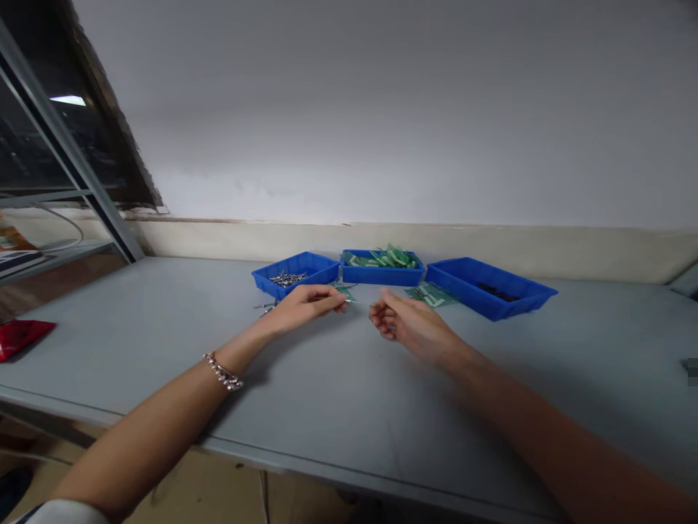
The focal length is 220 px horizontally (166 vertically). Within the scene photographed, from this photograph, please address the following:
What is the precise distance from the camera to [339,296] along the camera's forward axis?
27.2 cm

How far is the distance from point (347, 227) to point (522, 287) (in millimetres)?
317

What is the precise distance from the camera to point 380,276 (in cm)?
44.0

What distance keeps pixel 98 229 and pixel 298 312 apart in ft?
2.56

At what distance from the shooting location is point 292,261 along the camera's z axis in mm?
449

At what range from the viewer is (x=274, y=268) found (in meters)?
0.42

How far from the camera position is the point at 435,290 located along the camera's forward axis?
43.2 cm

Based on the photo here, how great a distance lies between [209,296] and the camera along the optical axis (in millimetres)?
514

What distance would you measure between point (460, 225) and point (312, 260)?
293 mm

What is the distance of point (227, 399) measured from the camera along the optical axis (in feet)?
0.71

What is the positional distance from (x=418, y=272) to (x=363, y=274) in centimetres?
9.6

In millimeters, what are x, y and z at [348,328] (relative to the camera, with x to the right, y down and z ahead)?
(-3, 125, 330)

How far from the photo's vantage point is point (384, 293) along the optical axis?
0.944 ft

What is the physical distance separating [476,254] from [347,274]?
0.814 ft

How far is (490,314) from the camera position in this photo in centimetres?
37.3

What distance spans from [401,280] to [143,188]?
0.63 meters

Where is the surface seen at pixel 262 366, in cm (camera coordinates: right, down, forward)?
(-10.3, 16.5, 25.5)

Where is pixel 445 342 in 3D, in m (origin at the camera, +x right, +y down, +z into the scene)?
(0.088, 0.100, 0.238)
